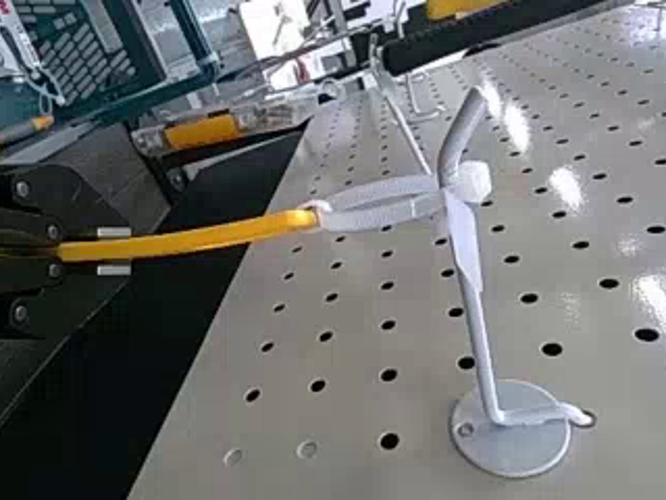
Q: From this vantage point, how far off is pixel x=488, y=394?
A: 5.2 inches or so.
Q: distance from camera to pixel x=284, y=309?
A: Estimated at 9.2 inches.
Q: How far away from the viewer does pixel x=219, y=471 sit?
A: The camera is 6.2 inches from pixel x=219, y=471.
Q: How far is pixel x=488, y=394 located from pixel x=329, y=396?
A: Roughly 2.5 inches.
